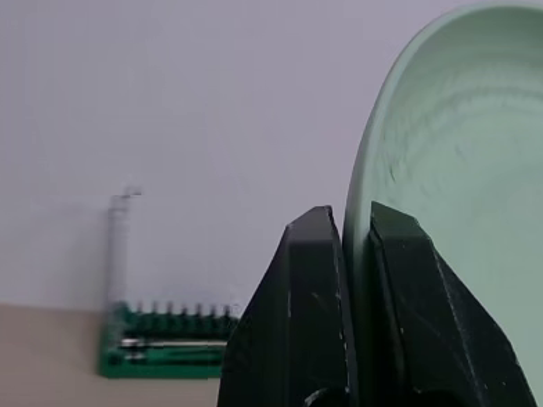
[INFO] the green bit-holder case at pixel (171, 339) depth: 561 mm
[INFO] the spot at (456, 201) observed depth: 136 mm
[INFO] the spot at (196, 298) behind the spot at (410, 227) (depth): 579 mm
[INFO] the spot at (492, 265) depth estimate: 131 mm
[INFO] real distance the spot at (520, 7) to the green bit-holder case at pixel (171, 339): 484 mm
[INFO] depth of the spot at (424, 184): 132 mm
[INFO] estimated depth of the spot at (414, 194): 129 mm
